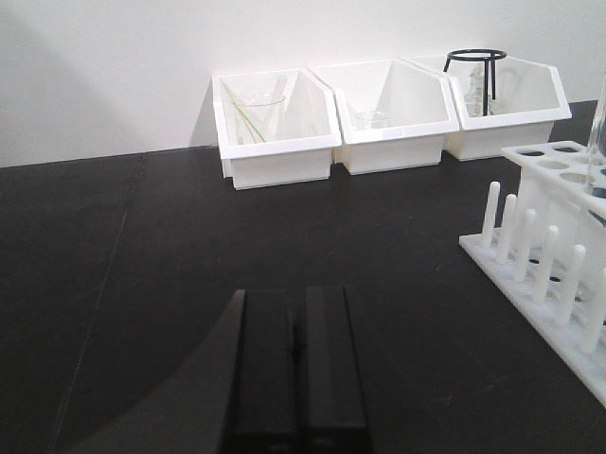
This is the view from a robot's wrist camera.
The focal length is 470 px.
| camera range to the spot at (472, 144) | 660 mm |
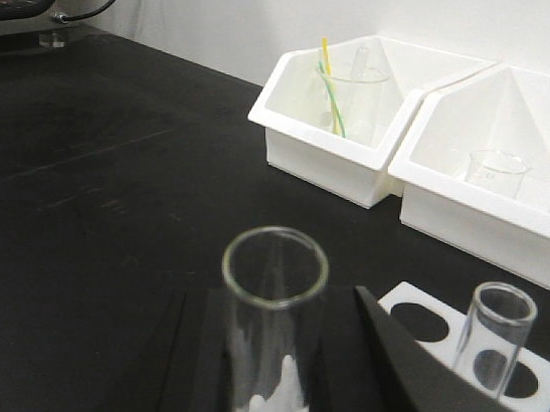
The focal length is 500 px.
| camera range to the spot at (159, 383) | 80 mm |
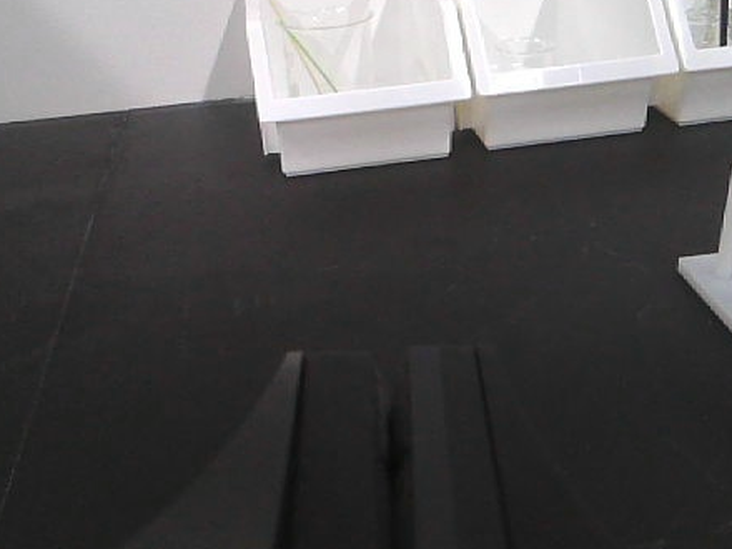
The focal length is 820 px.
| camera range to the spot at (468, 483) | 86 mm |
